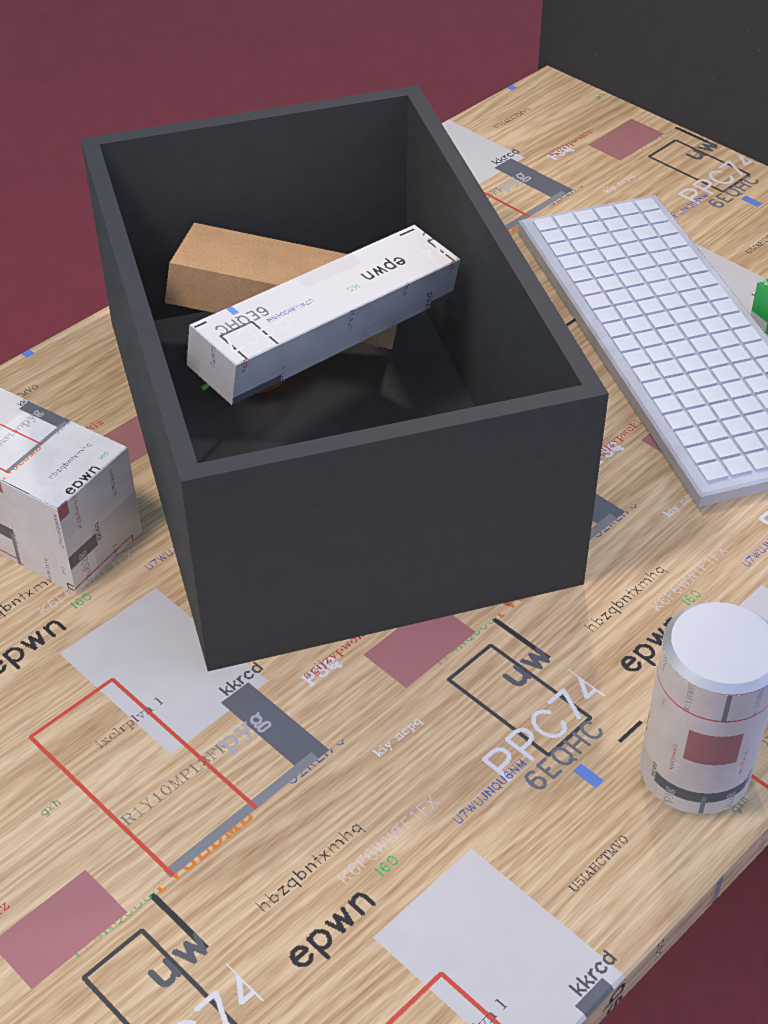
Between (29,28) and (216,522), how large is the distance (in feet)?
8.209

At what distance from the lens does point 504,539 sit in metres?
0.967

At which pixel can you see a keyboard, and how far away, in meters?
[666, 338], 1.183 meters

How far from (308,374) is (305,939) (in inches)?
19.05

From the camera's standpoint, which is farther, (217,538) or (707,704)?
(217,538)

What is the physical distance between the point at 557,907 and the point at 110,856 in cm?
25.9

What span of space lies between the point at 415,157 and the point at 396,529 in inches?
14.52

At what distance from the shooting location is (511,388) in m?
1.049

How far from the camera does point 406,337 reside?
3.966 ft

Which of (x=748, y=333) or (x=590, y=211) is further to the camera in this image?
(x=590, y=211)

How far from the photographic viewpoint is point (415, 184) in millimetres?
1182

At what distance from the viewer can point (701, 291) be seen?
48.45 inches

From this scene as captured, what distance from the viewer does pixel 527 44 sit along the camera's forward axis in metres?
3.030

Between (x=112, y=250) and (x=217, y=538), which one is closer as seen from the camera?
(x=217, y=538)

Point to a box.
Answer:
(320, 313)

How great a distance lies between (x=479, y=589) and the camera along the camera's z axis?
0.995m

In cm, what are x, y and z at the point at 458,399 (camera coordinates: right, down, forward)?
(5.7, -8.6, 115.5)

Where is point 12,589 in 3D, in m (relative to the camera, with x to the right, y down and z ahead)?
(-0.252, 0.053, 1.024)

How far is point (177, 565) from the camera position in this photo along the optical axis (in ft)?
3.407
